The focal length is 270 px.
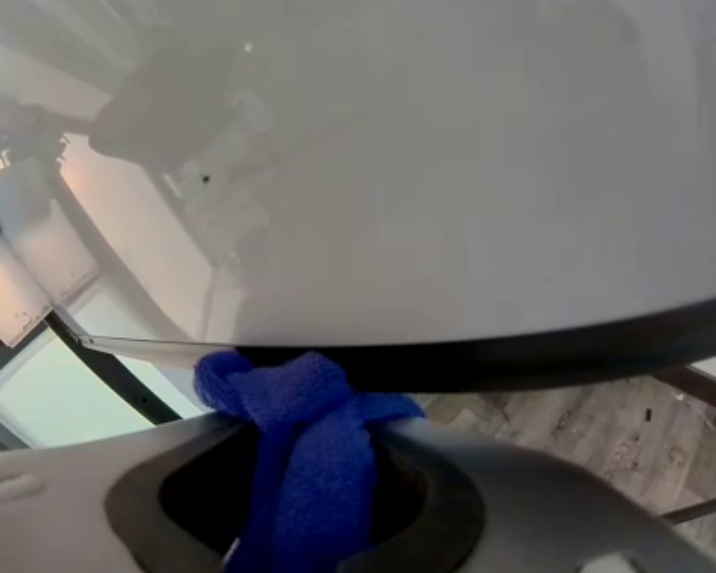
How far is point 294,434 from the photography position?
8.3cm

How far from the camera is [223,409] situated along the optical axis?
8.5cm

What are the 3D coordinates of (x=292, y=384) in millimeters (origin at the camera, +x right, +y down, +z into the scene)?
(-21, 34, 86)

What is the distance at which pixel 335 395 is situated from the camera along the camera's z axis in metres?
0.09

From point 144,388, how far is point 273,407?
0.40m

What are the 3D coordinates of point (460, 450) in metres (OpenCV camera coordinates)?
(0.031, 0.047, 0.072)

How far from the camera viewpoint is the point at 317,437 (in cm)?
7.9

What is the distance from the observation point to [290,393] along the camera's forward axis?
85mm

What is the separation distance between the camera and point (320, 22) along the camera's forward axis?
33mm

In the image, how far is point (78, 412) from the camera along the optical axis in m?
0.60

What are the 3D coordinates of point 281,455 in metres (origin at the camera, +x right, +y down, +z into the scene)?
(-0.024, 0.060, 0.083)

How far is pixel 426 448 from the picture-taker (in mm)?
74

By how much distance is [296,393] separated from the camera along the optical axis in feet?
0.28
